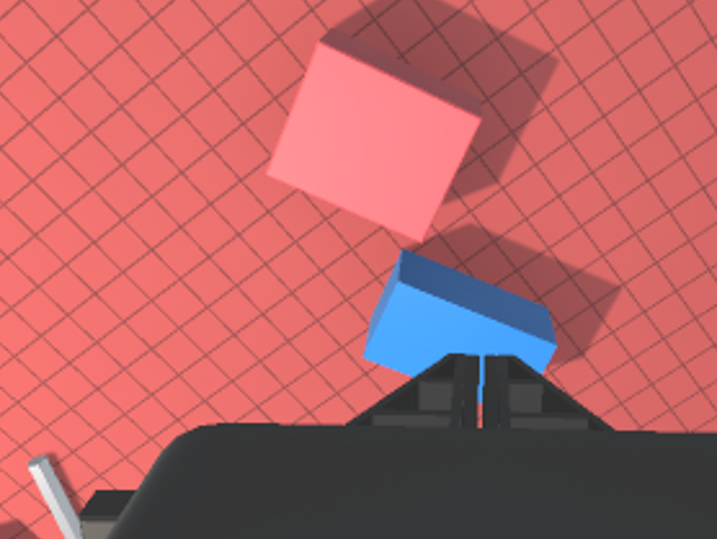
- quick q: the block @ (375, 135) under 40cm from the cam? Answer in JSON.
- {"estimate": true}
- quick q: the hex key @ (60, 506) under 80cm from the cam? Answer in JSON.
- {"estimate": true}
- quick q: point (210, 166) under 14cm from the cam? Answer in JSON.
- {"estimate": false}
